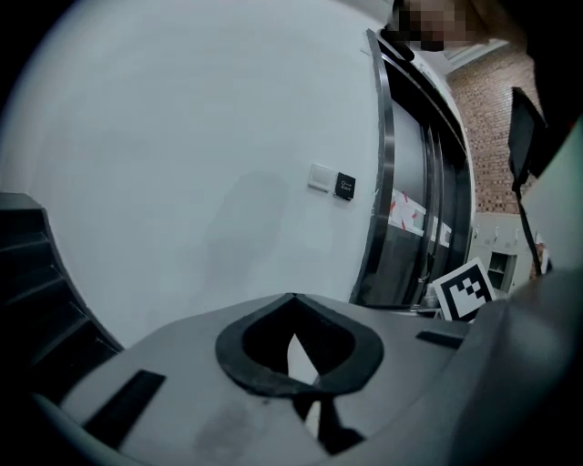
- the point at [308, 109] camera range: 428 mm.
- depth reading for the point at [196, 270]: 381 mm.
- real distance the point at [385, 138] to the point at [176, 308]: 1105 mm.
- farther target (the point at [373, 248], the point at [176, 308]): The point at [373, 248].
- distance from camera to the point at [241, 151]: 388 mm.
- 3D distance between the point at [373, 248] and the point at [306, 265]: 290 mm.
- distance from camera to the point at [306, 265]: 482 mm.
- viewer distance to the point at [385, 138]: 493 mm.
